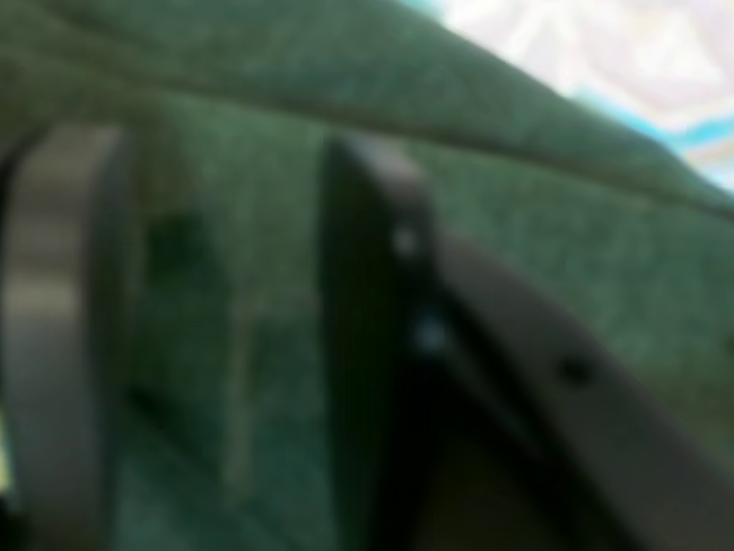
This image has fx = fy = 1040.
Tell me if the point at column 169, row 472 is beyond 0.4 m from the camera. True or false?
false
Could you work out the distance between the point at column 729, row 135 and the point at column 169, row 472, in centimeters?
11.8 cm
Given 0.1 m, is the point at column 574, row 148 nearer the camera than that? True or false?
false
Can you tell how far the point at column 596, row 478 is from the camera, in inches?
2.8 in
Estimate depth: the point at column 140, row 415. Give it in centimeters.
18.7 cm
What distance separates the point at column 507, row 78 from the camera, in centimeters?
19.0 cm
